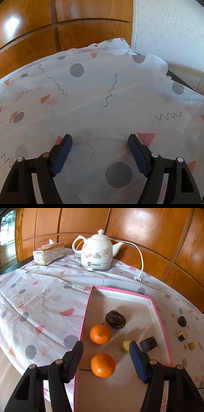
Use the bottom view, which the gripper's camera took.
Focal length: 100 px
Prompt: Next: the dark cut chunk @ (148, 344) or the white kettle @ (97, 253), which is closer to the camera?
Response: the dark cut chunk

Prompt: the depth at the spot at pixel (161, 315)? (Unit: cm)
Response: ~28.6 cm

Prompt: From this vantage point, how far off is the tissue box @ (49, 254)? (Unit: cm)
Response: ~39.1 cm

